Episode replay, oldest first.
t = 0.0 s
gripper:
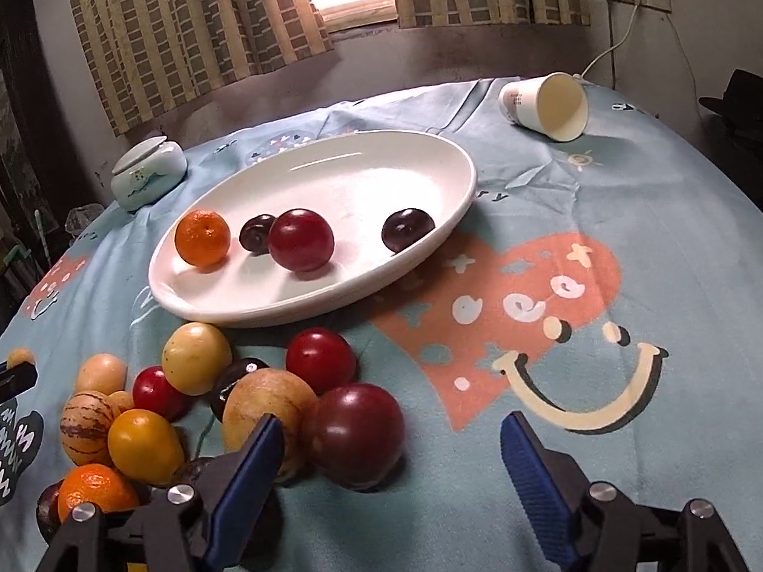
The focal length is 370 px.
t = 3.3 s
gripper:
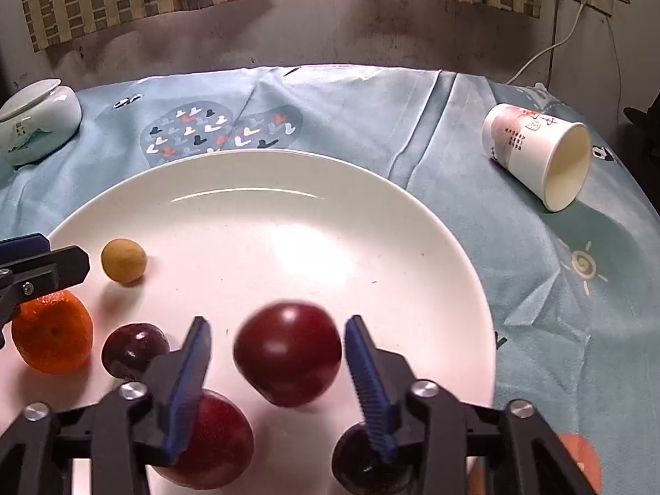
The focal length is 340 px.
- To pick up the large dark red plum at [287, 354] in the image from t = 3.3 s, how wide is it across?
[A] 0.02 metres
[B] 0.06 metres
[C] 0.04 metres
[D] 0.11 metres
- [C] 0.04 metres
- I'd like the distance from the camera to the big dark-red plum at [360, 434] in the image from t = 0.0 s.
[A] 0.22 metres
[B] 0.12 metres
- [B] 0.12 metres
